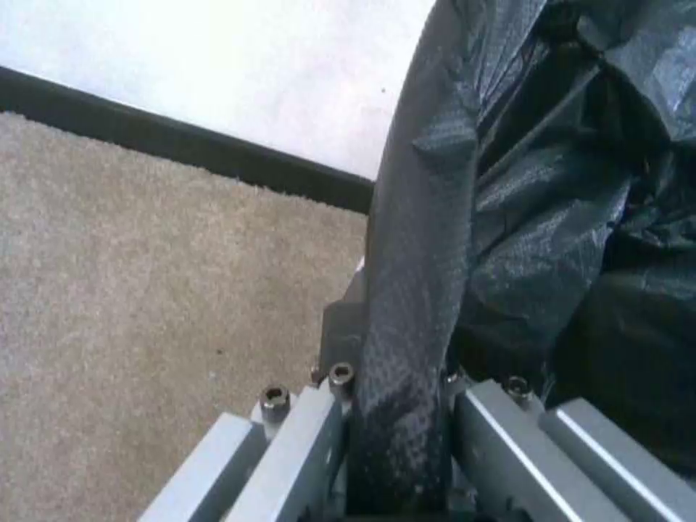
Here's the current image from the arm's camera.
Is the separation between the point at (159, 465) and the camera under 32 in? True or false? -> true
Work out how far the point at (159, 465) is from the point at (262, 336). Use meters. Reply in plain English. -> A string stretched from the point at (159, 465) to the point at (262, 336) would measure 0.148 m.
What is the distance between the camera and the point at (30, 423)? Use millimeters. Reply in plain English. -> From the viewpoint of this photo, the point at (30, 423) is 338 mm away.
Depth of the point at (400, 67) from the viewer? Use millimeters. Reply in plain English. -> The range from the camera to the point at (400, 67) is 416 mm.
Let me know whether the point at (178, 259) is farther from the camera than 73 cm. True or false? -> false
